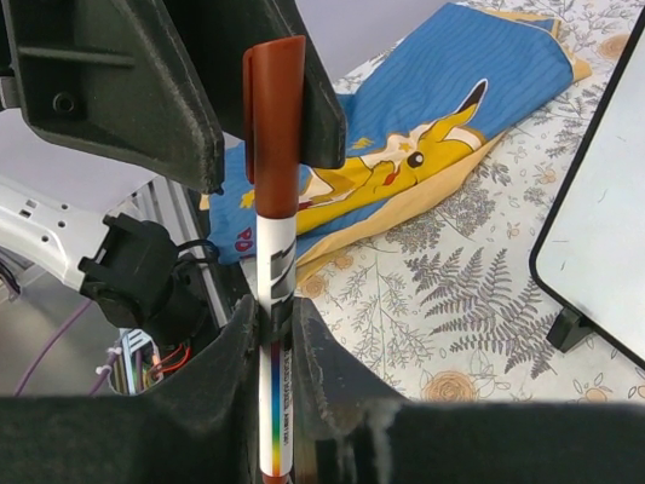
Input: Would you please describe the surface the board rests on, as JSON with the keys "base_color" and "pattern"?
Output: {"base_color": "off-white", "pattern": "ferns and flowers"}
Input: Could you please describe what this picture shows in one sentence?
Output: A dark gripper holds a white marker with a reddish-brown cap upright, with a cloth printed with a yellow cartoon character and a white board with a black edge lying beyond it.
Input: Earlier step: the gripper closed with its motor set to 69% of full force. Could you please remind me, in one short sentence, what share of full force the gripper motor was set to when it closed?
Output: The gripper motor was set to 69% of full force.
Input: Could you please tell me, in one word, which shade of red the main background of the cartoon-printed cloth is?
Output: Blue
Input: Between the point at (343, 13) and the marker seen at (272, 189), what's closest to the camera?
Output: the marker seen at (272, 189)
